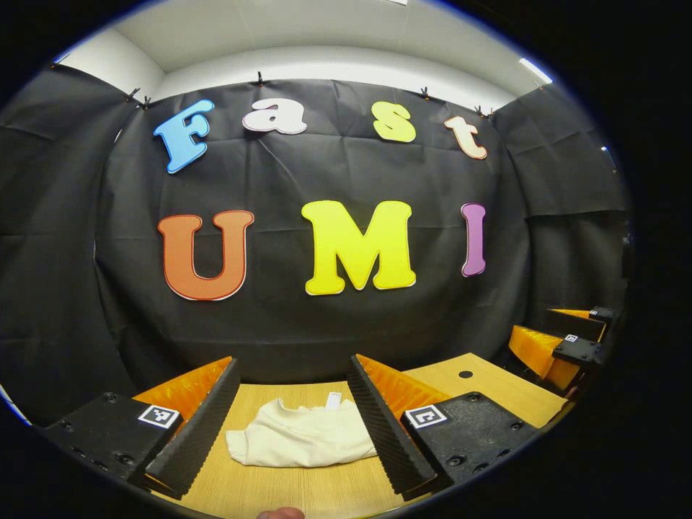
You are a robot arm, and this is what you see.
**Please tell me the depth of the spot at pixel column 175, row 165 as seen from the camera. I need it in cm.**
50.4 cm

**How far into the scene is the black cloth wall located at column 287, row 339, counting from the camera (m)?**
0.619 m

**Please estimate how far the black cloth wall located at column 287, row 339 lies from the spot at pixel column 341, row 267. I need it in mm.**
285 mm

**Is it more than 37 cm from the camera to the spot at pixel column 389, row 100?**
yes

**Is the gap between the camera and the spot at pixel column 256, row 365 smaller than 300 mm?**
no

